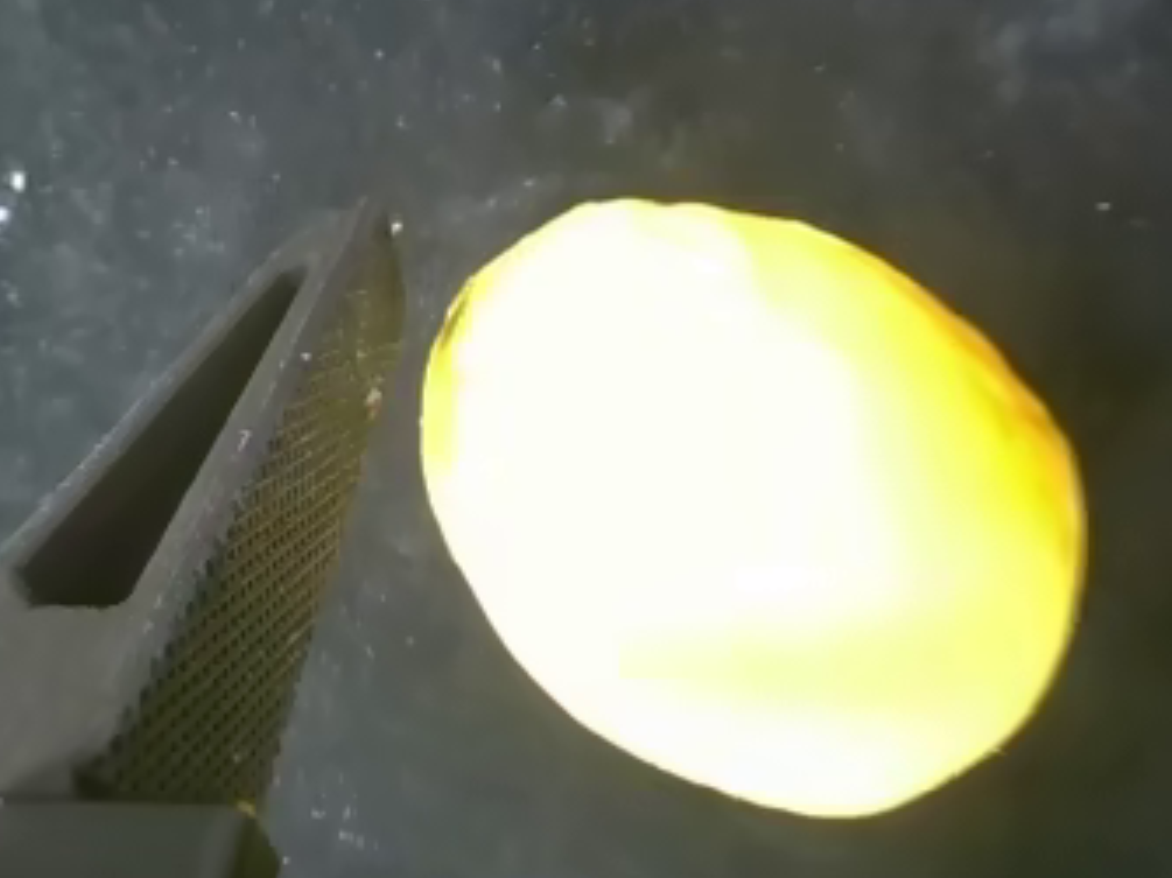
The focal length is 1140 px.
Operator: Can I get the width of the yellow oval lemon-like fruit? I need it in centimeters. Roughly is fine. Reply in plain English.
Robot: Best guess: 8 cm.
